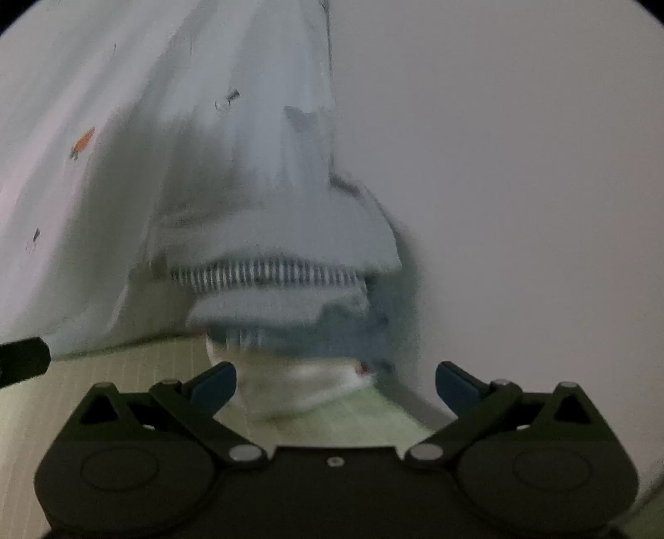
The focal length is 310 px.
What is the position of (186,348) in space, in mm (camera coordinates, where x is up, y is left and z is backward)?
(-126, 313, -567)

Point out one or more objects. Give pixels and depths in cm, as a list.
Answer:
- grey garment (282, 232): 35.4 cm
- pale green woven mat (125, 373): 47.4 cm

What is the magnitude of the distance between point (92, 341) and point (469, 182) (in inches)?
29.08

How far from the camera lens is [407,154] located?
1.167 ft

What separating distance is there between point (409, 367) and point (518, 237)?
263 mm

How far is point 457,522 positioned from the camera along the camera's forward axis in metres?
0.035

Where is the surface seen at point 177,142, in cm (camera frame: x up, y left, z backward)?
(25.1, 28.0, -43.8)

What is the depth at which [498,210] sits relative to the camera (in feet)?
0.826

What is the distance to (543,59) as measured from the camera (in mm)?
155

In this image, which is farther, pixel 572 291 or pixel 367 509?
pixel 572 291

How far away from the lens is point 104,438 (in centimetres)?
4.8

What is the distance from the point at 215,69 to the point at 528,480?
605mm

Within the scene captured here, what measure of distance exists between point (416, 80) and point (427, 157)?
10.2 centimetres

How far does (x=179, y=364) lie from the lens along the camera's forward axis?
0.518 m

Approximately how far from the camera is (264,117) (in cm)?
48.3

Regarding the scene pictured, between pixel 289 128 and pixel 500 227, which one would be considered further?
pixel 289 128

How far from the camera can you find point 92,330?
0.498 m

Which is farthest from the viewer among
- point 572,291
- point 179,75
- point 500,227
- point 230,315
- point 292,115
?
point 292,115
